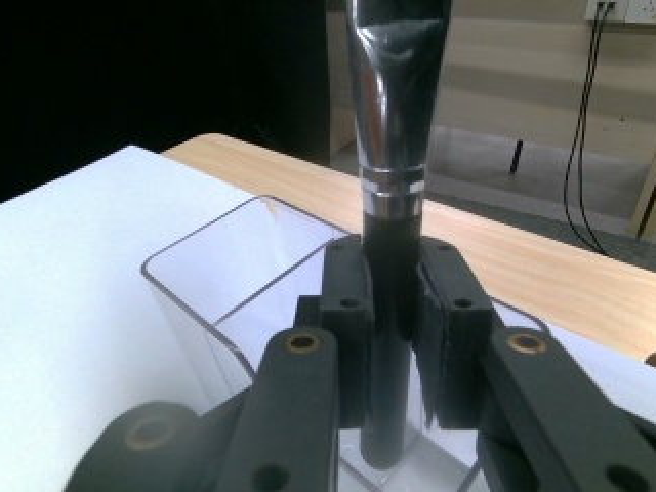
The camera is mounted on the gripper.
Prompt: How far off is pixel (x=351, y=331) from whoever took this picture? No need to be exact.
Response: 7 centimetres.

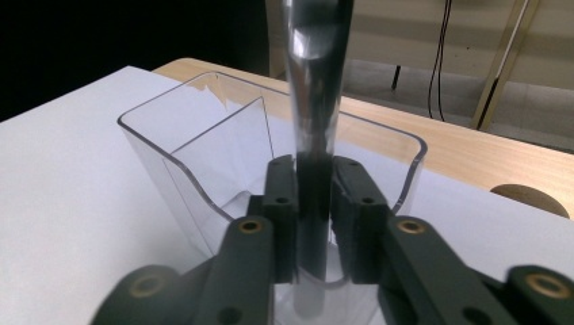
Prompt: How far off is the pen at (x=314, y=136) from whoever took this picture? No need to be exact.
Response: 8 centimetres.

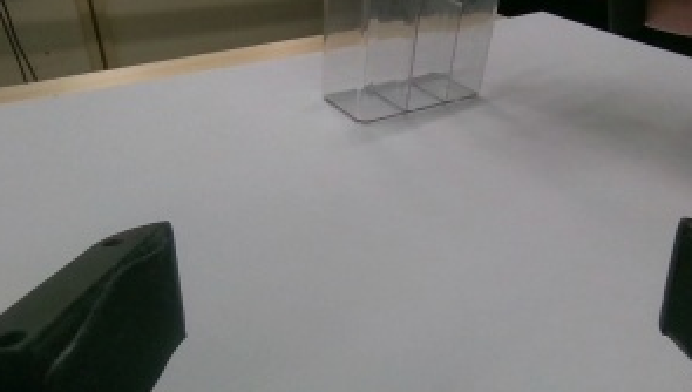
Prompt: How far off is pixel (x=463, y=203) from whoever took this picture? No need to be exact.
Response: 30 centimetres.

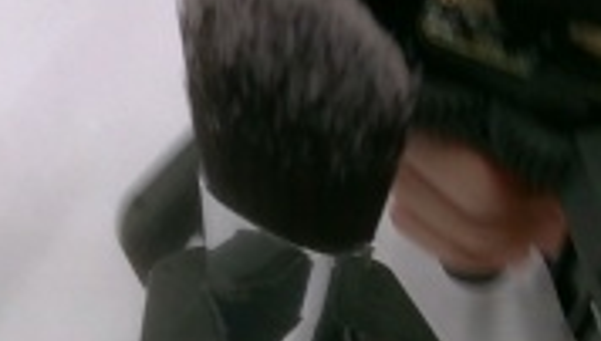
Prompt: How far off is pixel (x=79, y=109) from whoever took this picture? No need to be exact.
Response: 36 centimetres.

